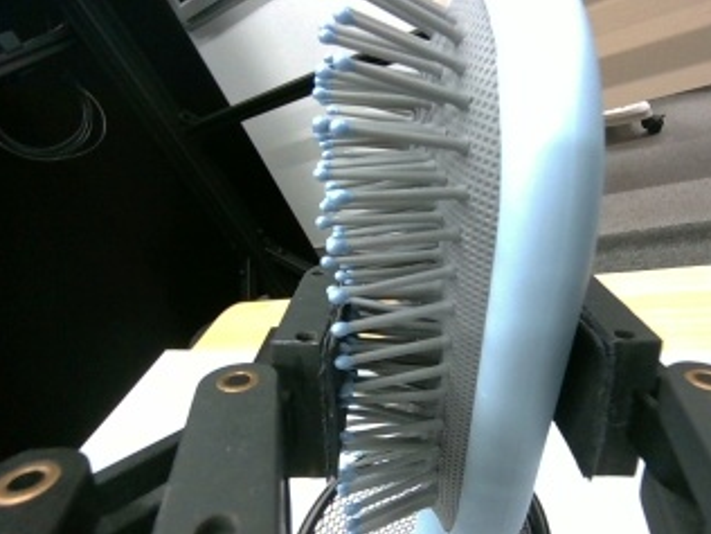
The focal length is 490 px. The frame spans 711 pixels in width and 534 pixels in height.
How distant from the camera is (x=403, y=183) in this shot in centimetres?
8.1

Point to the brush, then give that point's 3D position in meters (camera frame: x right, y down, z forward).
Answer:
(487, 257), at (0.019, -0.001, 0.070)

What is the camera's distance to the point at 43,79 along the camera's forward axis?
1238 mm

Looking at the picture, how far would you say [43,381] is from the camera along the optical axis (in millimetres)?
1241

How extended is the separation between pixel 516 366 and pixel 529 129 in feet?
0.110

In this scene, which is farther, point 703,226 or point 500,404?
point 703,226

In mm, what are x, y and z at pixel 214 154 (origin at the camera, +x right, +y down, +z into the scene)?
(-382, -309, 1377)

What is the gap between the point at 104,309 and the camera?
133.2 cm

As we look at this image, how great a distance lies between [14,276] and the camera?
1.202 meters

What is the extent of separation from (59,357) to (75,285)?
18.0cm

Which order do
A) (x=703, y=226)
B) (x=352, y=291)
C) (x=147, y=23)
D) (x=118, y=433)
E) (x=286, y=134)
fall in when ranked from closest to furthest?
(x=352, y=291) < (x=118, y=433) < (x=703, y=226) < (x=147, y=23) < (x=286, y=134)

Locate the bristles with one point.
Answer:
(374, 224)

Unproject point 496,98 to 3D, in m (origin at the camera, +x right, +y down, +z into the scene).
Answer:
(0.019, -0.023, 0.065)

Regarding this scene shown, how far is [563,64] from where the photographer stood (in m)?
0.060

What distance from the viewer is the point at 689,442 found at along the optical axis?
58 millimetres

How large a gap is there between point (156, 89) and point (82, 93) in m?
0.183

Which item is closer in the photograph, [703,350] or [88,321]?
[703,350]

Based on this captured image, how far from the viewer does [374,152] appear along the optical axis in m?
0.082

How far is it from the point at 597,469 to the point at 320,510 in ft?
0.425
